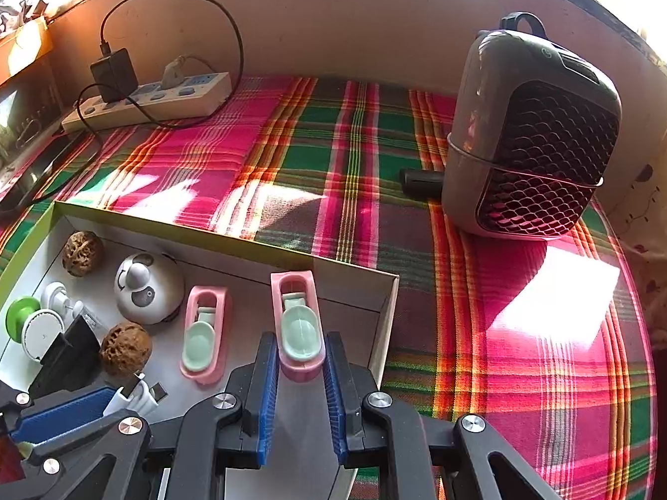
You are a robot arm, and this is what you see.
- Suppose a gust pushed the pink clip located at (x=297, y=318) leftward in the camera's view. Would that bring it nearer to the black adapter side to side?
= yes
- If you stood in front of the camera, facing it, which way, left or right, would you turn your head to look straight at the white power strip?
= right
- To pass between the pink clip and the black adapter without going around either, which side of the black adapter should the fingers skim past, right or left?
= right
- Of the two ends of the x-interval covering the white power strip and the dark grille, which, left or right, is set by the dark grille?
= right
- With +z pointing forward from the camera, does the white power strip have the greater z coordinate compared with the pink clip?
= yes
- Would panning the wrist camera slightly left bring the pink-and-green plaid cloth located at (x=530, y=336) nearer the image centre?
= no
